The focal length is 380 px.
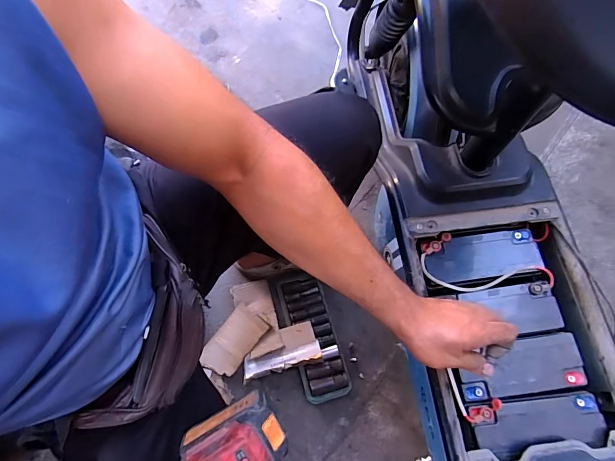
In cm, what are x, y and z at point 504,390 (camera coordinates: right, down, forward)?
(26.9, 21.9, 51.5)

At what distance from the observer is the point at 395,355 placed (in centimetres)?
82.6

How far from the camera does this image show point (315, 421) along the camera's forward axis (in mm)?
774

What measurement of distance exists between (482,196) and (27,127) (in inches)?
22.32

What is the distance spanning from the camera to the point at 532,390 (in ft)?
1.69

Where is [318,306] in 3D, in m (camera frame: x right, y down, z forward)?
(0.025, 0.172, 0.852)

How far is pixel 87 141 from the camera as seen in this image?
228mm

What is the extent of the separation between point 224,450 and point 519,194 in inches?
21.24

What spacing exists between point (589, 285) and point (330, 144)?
1.413 ft

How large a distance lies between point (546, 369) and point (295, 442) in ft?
1.58

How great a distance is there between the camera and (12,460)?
29.56 inches

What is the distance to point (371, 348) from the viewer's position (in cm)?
83.0

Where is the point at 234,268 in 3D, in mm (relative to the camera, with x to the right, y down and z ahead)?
(-173, 90, 891)

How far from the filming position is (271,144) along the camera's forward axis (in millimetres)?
348

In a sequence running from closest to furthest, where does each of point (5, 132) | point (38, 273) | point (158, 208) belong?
point (5, 132) → point (38, 273) → point (158, 208)

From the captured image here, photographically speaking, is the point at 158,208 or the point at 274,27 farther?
the point at 274,27

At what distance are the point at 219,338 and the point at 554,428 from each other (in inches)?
24.76

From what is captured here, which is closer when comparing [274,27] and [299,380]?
[299,380]

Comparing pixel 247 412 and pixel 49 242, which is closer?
pixel 49 242

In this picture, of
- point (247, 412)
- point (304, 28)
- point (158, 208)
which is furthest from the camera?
point (304, 28)

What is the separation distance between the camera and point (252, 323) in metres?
0.84

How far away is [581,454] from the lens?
464 millimetres

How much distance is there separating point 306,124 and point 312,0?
103.7cm
